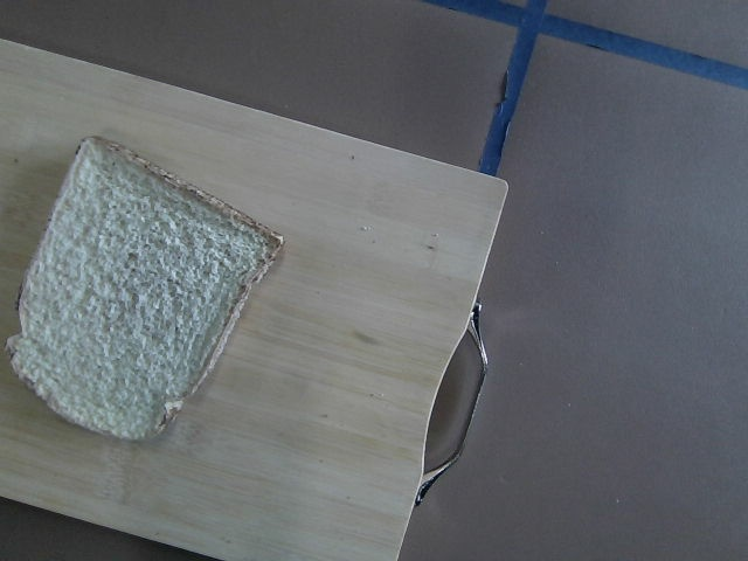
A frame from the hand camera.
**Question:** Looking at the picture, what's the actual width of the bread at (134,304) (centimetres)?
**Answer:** It measures about 10.8 cm.

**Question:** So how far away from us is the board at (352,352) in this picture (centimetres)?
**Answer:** Its depth is about 28.7 cm.

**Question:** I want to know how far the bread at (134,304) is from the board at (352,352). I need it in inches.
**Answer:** About 4.6 in apart.

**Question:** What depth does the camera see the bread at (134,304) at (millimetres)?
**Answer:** I'd estimate 282 mm.

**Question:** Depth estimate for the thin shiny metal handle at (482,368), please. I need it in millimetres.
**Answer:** 299 mm or so.

